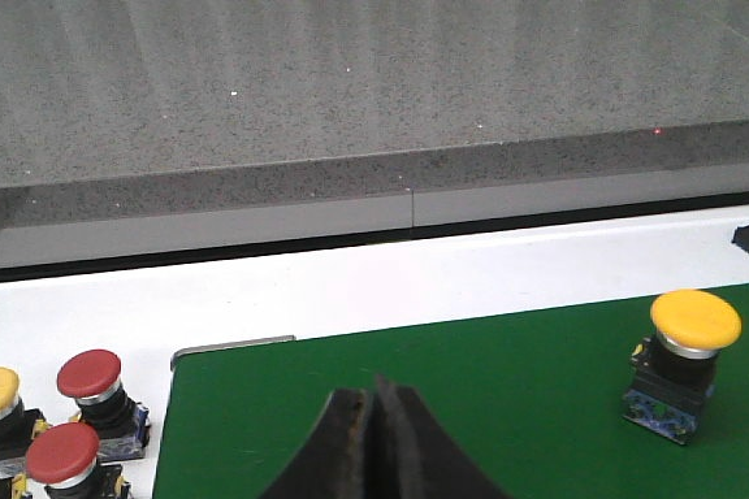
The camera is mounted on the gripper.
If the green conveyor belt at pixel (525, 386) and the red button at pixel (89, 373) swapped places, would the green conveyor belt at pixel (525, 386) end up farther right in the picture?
No

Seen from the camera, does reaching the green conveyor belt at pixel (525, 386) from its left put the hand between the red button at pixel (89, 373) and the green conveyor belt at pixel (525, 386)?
Yes

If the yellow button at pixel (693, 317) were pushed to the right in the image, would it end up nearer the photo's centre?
No

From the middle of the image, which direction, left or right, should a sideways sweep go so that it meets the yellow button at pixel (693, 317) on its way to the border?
Right

